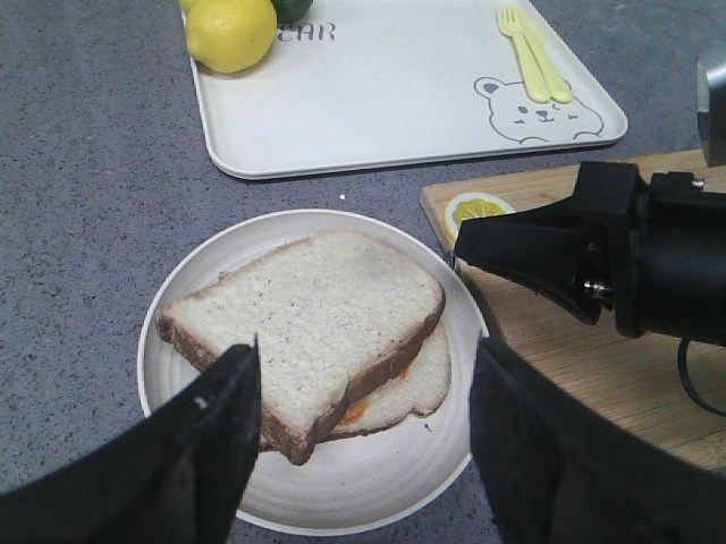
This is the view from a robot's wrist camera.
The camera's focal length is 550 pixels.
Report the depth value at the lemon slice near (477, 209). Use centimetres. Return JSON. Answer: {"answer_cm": 40.3}
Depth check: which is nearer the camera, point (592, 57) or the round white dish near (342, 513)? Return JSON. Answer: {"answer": "round white dish near (342, 513)"}
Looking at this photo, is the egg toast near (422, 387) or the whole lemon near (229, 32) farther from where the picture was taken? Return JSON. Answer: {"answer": "whole lemon"}
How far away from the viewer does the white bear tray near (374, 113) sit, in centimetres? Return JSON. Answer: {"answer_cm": 48.1}
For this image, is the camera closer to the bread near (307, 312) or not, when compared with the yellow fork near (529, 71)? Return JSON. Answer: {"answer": true}
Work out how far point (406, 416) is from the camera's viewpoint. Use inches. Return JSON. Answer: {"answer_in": 12.2}
